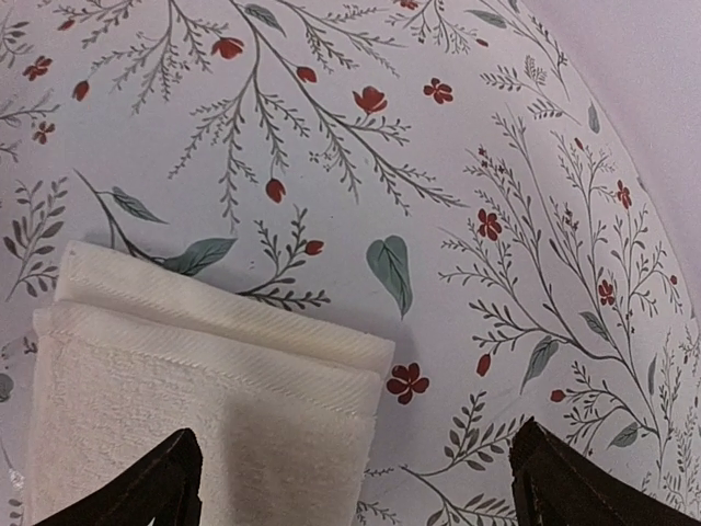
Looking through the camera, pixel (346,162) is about 6.1 inches away.
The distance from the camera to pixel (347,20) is 6.8 inches.
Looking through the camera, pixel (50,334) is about 4.3 inches away.
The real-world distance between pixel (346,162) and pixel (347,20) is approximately 3.5 inches.
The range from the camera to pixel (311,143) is 6.0 inches.
